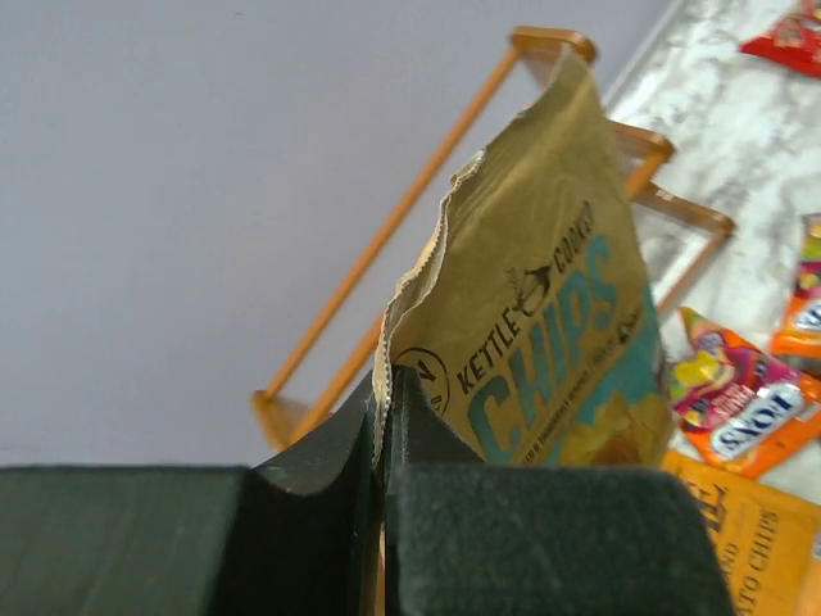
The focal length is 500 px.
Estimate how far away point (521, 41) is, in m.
0.51
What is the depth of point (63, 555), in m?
0.03
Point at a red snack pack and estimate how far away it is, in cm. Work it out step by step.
Position in the image: (748, 410)
Opposite edges: (702, 454), (762, 351)
Size in the image = √((762 - 702)² + (454 - 351)²) = 119 px
True size ≈ 12.2 cm
Depth = focal length · true size / size in the image = 500 · 12.2 / 119 = 51.3 cm
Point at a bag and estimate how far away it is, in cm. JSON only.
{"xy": [522, 321], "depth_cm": 16.2}
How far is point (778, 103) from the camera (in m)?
0.62
